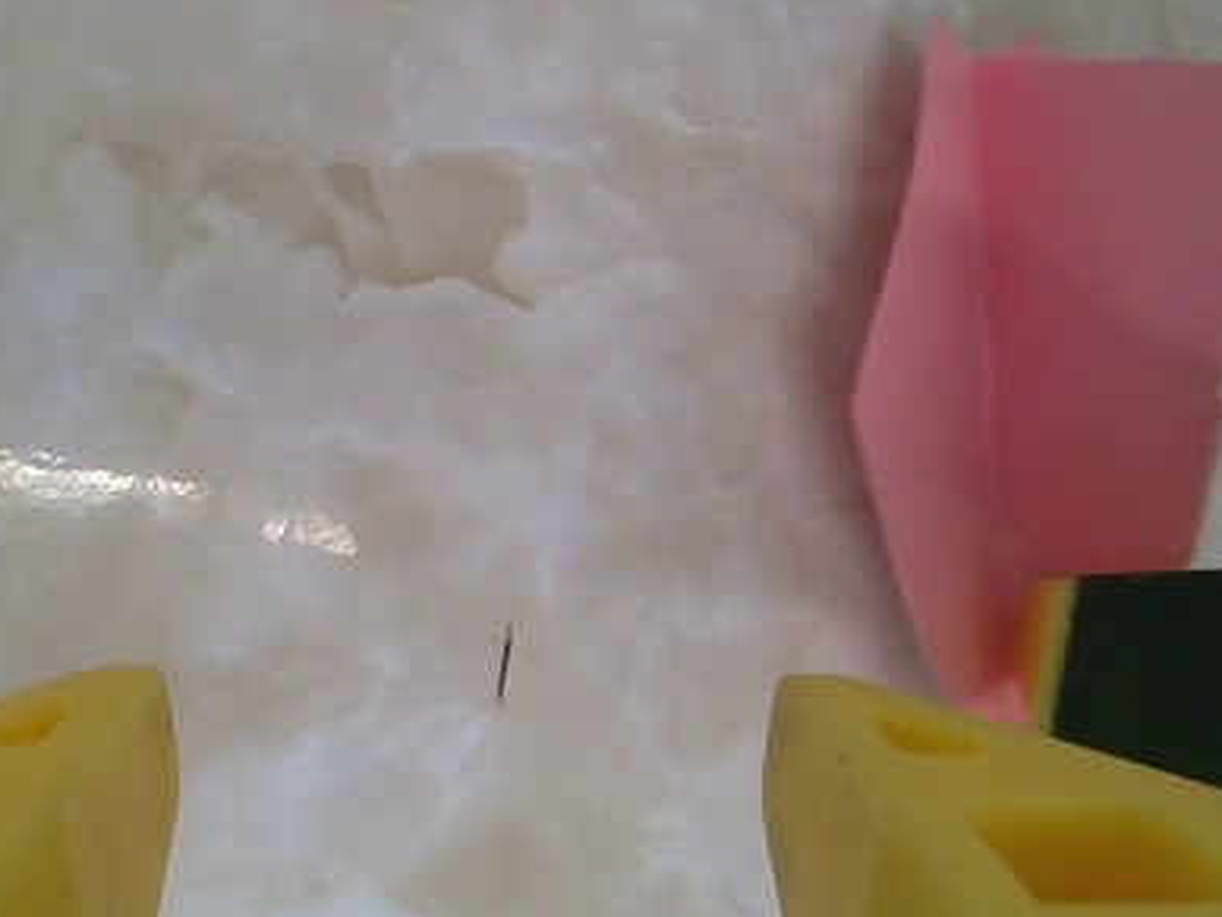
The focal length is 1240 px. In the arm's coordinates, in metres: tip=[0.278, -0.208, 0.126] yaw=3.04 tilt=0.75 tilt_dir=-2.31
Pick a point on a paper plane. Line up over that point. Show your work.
Paper plane: pixel (1069, 316)
Spot straight below the gripper: (120, 574)
Offset right in the image ≈ 0.188 m
Offset up in the image ≈ 0.046 m
Image right, in the arm's axes = (cos(yaw), sin(yaw)) = (cos(3.04), sin(3.04)) = (-0.995, 0.101)
Image up, in the arm's axes = (-sin(yaw), cos(yaw)) = (-0.101, -0.995)
Move = offset right × image right + offset up × image up = 0.188 × (-0.995, 0.101) + 0.046 × (-0.101, -0.995) = (-0.192, -0.027) m
Goal = tip + move = (0.278, -0.208) + (-0.192, -0.027) = (0.086, -0.235) m
Length of the move = √((-0.192)² + (-0.027)²) = 0.194 m
Lined up already (within 0.02 m)? 0.194 ≥ 0.02, so no
